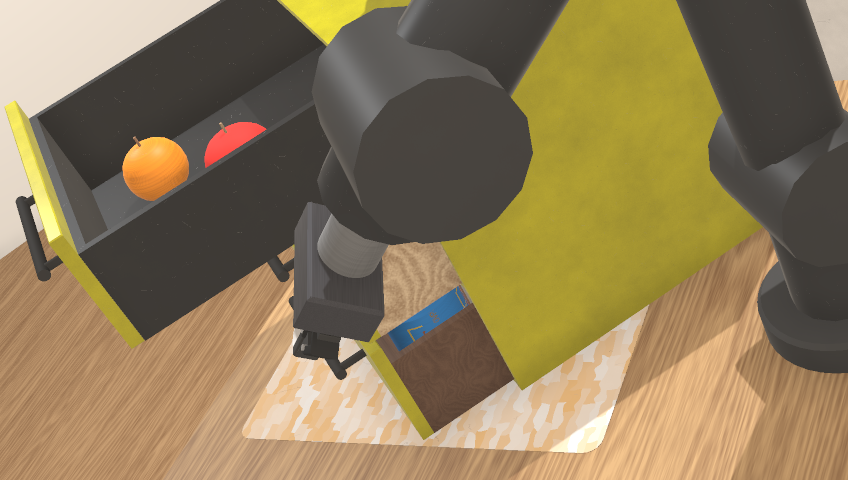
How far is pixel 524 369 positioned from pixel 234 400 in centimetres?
34.9

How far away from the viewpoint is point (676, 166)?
1.12 meters

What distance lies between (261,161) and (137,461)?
6.564ft

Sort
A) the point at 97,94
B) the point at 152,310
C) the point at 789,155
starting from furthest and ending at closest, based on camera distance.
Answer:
the point at 97,94, the point at 152,310, the point at 789,155

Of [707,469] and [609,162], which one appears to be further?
[609,162]

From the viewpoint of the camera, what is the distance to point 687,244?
3.819 ft

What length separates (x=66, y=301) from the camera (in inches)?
137.57

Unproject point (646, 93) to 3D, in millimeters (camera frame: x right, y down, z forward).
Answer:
(190, -125, 1072)

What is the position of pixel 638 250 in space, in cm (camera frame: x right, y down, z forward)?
(19.6, 1.0, 114.4)

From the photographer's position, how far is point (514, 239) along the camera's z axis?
3.555ft

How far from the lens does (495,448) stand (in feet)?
3.68

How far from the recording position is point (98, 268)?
95.6 centimetres

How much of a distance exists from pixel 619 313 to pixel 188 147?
444 millimetres

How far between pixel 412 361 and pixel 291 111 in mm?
267

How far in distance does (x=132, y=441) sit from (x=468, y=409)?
188.9 cm

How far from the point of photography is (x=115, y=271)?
3.160ft

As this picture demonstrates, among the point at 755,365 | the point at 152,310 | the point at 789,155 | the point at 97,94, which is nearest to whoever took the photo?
the point at 789,155

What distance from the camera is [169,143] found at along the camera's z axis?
3.728 ft

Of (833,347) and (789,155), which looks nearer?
(789,155)

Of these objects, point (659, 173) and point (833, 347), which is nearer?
point (833, 347)

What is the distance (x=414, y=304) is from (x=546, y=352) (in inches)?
5.76

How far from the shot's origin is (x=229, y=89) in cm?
124.7

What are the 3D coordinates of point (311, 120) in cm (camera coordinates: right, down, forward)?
(-8.7, -9.3, 97.3)
